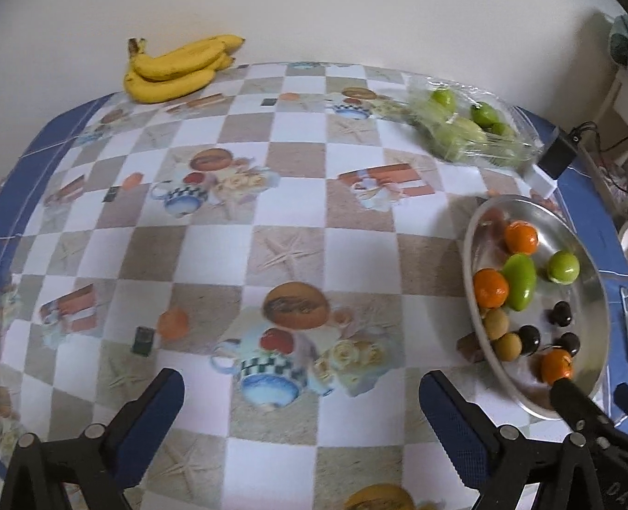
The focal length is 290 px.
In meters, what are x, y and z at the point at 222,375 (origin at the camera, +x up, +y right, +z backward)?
(-0.089, -0.068, -0.192)

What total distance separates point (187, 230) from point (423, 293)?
224 mm

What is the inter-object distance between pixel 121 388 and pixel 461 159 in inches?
16.86

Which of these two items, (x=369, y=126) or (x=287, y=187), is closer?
(x=287, y=187)

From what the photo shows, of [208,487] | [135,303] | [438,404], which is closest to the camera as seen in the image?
[438,404]

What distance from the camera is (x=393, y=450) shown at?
167 mm

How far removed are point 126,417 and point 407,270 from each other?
0.749ft

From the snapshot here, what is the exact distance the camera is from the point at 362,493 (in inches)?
5.83

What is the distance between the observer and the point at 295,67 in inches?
16.50

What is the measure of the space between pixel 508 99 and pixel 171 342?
2.331 feet

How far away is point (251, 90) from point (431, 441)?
48.7cm

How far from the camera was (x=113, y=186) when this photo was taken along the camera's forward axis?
0.944 feet

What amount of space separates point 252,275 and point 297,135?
18.6 centimetres

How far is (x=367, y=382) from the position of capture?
0.636ft

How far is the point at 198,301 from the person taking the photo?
0.724ft

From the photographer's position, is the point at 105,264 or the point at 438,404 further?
the point at 105,264

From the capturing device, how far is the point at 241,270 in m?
0.236

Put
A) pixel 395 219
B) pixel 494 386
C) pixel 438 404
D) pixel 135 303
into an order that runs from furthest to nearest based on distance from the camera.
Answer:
pixel 395 219 > pixel 135 303 > pixel 494 386 > pixel 438 404

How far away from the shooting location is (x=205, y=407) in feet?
0.587

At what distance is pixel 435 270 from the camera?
0.241 m

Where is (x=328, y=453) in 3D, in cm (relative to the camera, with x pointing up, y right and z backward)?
(-14.0, 1.2, -16.6)

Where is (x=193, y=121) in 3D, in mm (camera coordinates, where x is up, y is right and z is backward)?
(190, -162, -341)

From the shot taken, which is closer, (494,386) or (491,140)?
(494,386)
